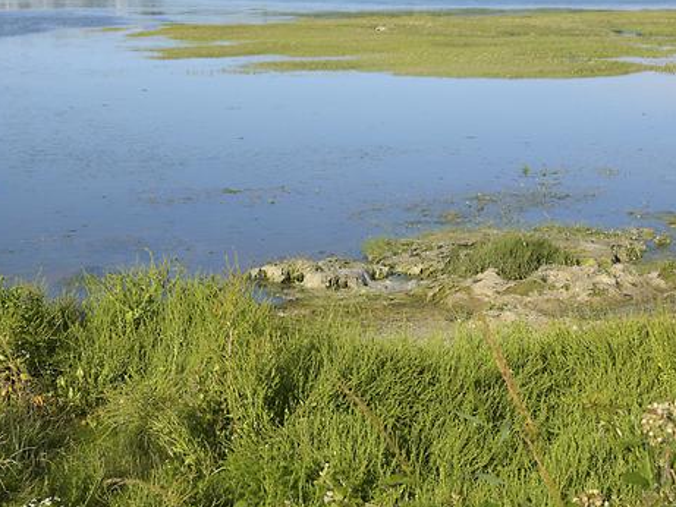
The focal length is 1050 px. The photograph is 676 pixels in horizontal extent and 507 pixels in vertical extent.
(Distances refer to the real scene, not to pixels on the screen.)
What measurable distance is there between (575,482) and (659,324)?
7.49 ft

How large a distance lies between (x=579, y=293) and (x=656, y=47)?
24733 mm

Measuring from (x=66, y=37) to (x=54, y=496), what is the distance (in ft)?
113

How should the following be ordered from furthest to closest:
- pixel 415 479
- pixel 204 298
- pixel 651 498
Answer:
pixel 204 298
pixel 415 479
pixel 651 498

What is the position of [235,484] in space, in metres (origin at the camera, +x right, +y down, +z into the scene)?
(-0.44, 1.00, 4.55)

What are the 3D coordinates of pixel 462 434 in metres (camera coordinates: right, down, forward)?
(0.59, 0.85, 4.97)

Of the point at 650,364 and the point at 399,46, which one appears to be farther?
the point at 399,46

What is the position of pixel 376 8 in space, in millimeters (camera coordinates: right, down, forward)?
(2013, -12997, 55609)

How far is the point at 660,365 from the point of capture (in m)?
5.89

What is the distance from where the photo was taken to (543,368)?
20.1 feet

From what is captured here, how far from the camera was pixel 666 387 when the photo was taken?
5605mm

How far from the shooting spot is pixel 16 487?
15.2 ft

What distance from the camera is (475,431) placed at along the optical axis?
5139 mm

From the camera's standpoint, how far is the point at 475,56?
96.2 ft

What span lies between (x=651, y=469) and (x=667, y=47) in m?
30.6

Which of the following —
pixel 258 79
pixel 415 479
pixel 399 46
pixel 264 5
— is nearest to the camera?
pixel 415 479

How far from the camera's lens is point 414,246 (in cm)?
1134

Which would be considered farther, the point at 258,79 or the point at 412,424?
the point at 258,79

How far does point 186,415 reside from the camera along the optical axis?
5145 mm

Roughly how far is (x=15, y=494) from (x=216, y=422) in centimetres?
104

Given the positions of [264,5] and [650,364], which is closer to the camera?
[650,364]

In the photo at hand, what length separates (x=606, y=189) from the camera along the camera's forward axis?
1424cm

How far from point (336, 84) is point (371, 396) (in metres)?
19.2
